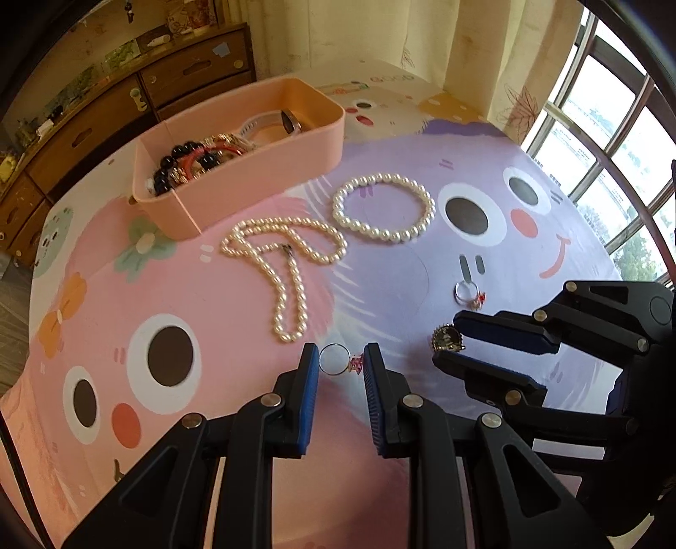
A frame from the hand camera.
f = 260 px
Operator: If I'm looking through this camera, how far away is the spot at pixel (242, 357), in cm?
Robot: 14.3cm.
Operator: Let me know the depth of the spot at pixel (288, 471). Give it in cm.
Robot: 11.7cm.
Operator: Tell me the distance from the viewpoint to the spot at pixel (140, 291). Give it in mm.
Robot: 158mm.
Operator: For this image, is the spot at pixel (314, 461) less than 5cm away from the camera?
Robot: No.
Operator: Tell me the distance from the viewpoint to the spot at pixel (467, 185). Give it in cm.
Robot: 20.2cm.
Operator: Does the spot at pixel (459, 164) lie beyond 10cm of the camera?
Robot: Yes.
